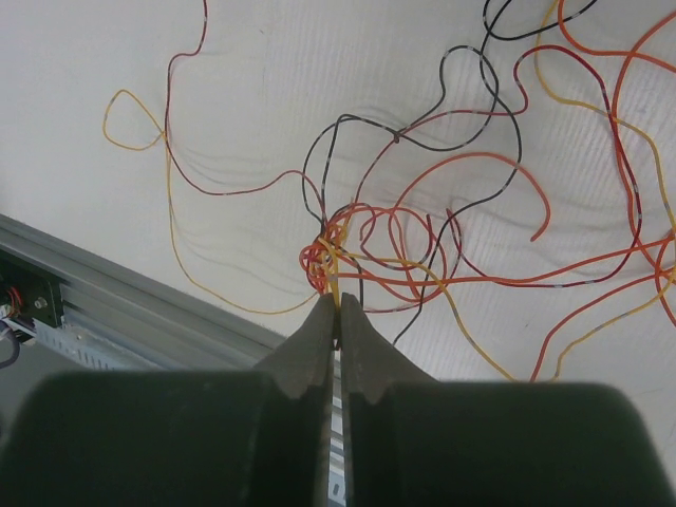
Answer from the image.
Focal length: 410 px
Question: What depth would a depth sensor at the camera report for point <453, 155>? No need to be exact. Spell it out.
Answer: twenty-six centimetres

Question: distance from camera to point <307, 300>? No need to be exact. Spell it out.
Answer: thirty-four centimetres

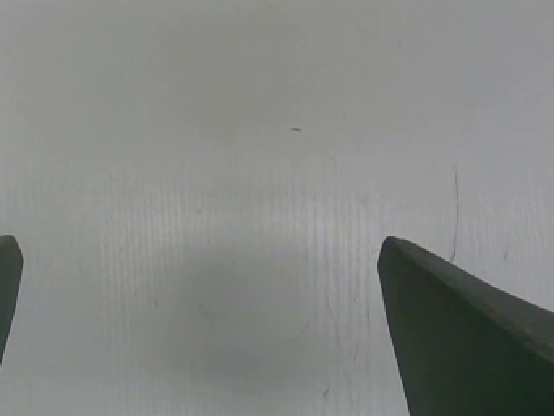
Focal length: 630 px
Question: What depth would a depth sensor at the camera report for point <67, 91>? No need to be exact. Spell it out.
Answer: thirty-five centimetres

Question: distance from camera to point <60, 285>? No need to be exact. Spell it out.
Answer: thirty-four centimetres

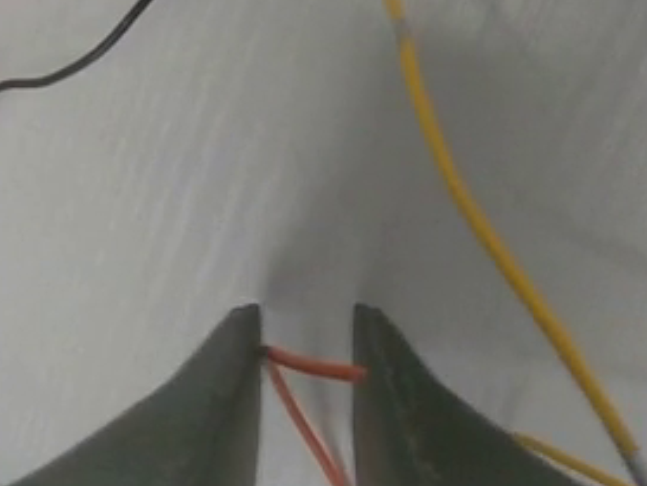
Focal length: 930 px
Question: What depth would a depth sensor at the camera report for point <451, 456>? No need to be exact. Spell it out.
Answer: nine centimetres

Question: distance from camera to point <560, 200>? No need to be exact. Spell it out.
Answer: fourteen centimetres

